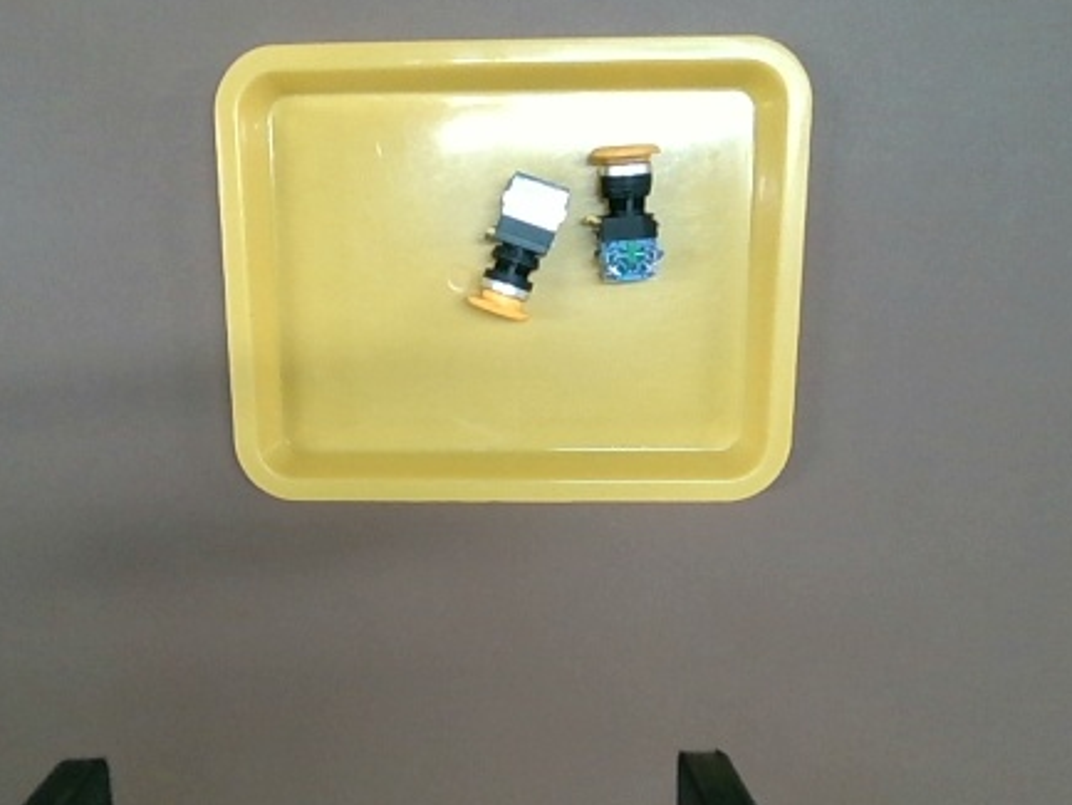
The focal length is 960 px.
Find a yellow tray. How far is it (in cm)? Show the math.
Pixel: (367, 157)
Edges: (226, 268), (800, 268)
Span in pixels = 800 − 226 = 574 px
Real span ≈ 33.1 cm
Depth = focal length × real span / span in pixels = 960 × 33.1 / 574 = 55.4 cm
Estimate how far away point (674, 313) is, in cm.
57.5
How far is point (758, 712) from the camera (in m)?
0.626
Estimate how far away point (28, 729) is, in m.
0.659
